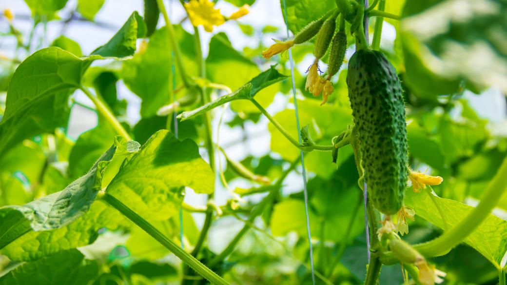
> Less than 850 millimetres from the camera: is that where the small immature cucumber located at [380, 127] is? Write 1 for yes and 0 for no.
1
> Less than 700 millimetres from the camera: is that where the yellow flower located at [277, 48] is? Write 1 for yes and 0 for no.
1
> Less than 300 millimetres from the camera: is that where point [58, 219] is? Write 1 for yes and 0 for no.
0
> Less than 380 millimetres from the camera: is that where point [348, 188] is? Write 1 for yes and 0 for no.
0
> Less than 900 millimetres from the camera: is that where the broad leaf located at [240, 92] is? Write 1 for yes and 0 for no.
1
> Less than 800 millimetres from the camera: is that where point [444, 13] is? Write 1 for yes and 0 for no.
1
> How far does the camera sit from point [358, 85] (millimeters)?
The distance between the lens and point [358, 85] is 459 millimetres.
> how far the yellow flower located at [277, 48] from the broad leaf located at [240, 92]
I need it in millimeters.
The yellow flower located at [277, 48] and the broad leaf located at [240, 92] are 61 millimetres apart.
